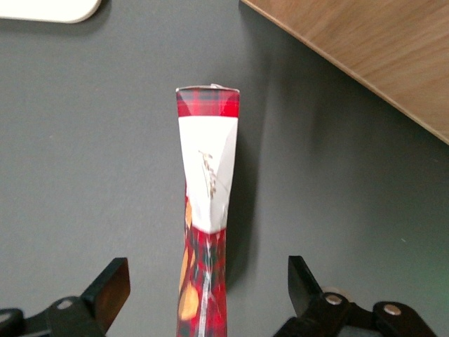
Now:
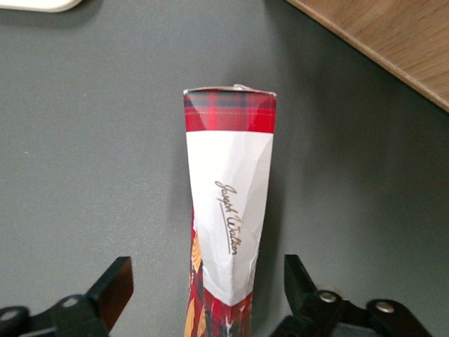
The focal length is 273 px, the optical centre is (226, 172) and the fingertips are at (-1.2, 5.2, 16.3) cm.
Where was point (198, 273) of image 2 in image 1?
[190, 227]
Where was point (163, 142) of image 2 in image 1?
[161, 126]
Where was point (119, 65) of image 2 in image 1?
[124, 65]
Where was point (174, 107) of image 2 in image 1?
[169, 98]
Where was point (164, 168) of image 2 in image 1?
[162, 147]
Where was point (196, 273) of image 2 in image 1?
[188, 229]
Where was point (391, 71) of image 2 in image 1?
[341, 69]
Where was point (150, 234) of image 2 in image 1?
[152, 201]
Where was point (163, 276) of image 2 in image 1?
[163, 235]
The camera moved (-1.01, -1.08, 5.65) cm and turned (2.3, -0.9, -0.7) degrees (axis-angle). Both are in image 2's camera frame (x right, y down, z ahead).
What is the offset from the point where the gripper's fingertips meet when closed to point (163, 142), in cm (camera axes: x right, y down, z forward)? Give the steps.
Same point in image 1: (161, 126)
Lens distortion: small
With the camera's turn undone = (161, 126) rotated by (-2.3, 0.9, 0.7) degrees = (166, 137)
Shift in y = 137 − 142 = -5 px, too small to triangulate
Depth by eye ≈ 21.7 cm
Right of the camera = (x − centre x) × depth / focal length = (163 − 226) × 21.7 / 273 = -5.0 cm
Down from the camera = (y − centre y) × depth / focal length = (142 − 172) × 21.7 / 273 = -2.4 cm
Offset = (right, down, depth) − fingertips = (-5.0, -2.4, 21.7) − (-1.2, 5.2, 16.3) = (-3.8, -7.6, 5.4) cm
Between the fingers? no
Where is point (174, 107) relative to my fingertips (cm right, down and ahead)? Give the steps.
Same point in image 1: (169, 98)
Lens distortion: small
With the camera's turn undone = (169, 98) rotated by (-2.3, 0.9, 0.7) degrees = (175, 109)
Shift in y = 109 − 107 = 2 px, too small to triangulate
Depth by eye ≈ 21.4 cm
Right of the camera = (x − centre x) × depth / focal length = (174 − 226) × 21.4 / 273 = -4.1 cm
Down from the camera = (y − centre y) × depth / focal length = (107 − 172) × 21.4 / 273 = -5.1 cm
Offset = (right, down, depth) − fingertips = (-4.1, -5.1, 21.4) − (-1.2, 5.2, 16.3) = (-2.9, -10.3, 5.1) cm
Between the fingers? no
